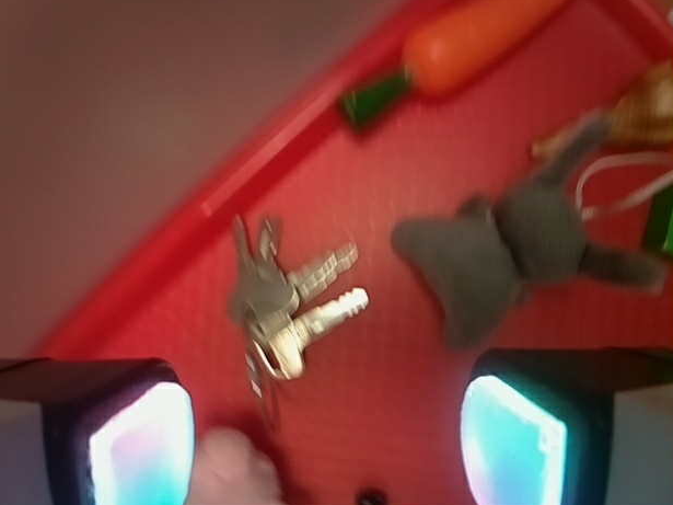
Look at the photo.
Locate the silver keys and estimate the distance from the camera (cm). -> <283, 297>, 15.9 centimetres
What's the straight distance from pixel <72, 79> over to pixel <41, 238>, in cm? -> Best guess: 8.8 centimetres.
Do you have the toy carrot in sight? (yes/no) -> yes
